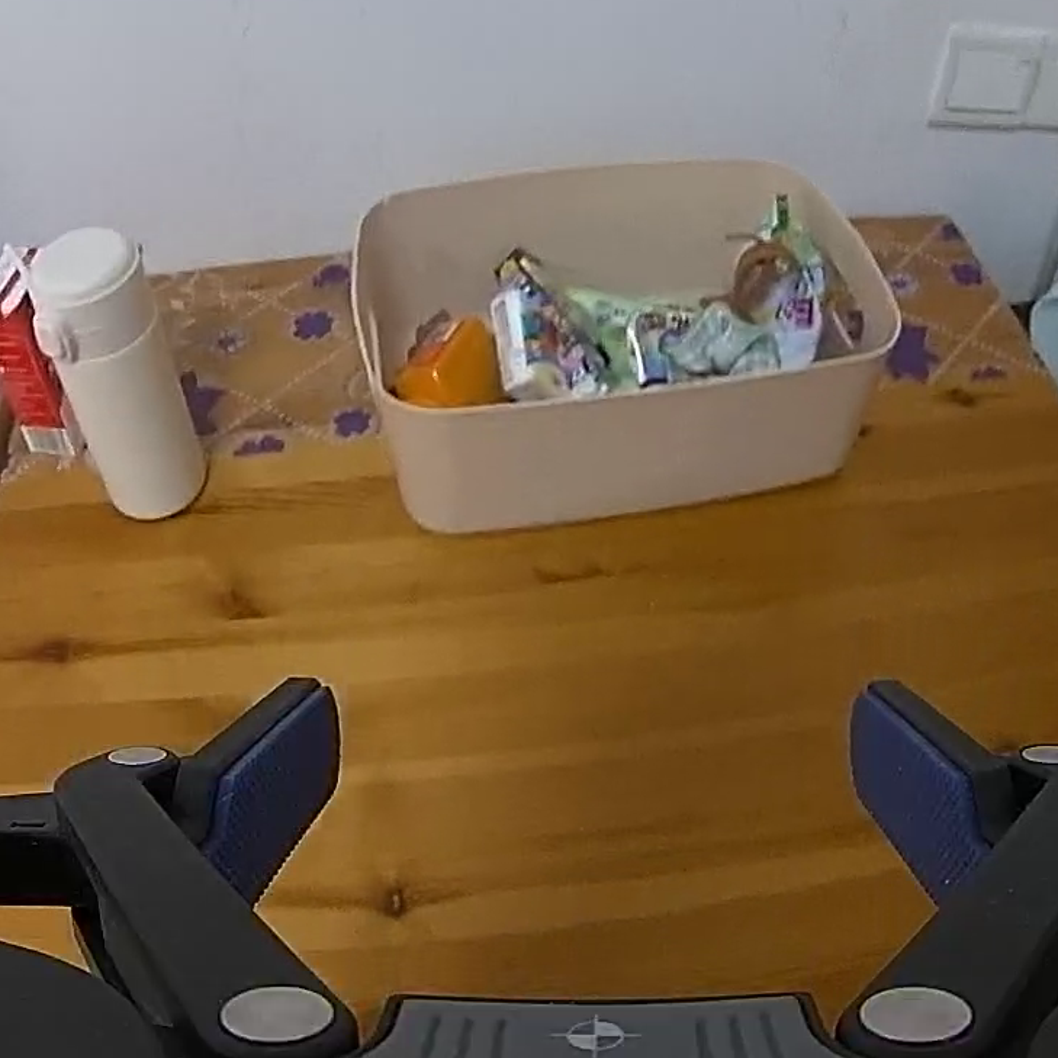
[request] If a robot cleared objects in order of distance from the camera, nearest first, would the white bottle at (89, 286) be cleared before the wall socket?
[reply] yes
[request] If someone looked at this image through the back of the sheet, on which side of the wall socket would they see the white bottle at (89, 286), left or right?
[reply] right
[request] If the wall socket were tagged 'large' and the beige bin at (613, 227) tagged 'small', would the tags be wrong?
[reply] yes
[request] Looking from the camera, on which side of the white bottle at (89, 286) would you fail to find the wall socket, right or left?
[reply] left
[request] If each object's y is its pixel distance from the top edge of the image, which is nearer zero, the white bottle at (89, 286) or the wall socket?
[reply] the wall socket
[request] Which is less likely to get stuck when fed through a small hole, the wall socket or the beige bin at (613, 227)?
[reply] the wall socket
